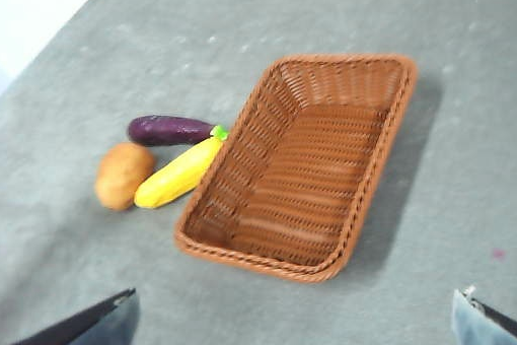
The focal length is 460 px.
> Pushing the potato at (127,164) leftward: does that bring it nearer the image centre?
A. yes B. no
B. no
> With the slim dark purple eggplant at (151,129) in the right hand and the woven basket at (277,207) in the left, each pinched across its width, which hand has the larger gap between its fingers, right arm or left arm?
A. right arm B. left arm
B. left arm
